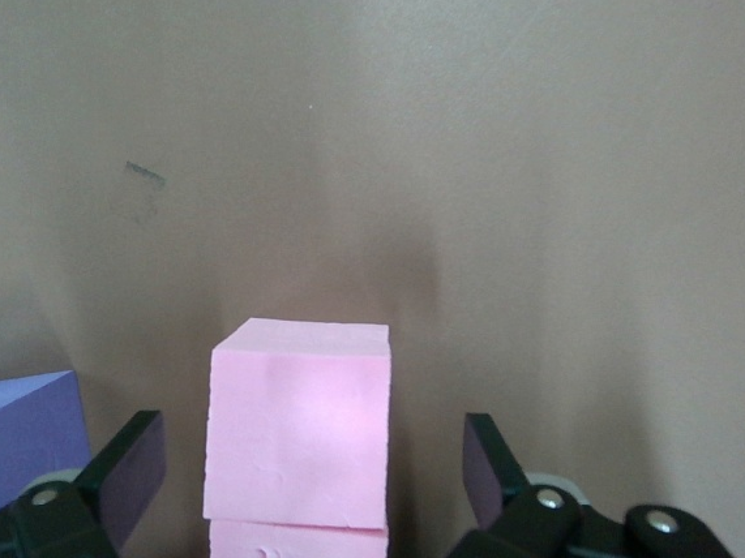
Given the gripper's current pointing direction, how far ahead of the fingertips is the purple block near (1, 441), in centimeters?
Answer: It's 1.7 centimeters.
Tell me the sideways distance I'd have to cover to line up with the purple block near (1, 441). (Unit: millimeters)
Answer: 115 millimeters to the left or so.
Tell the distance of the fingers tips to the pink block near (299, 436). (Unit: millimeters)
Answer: 7 millimeters away.
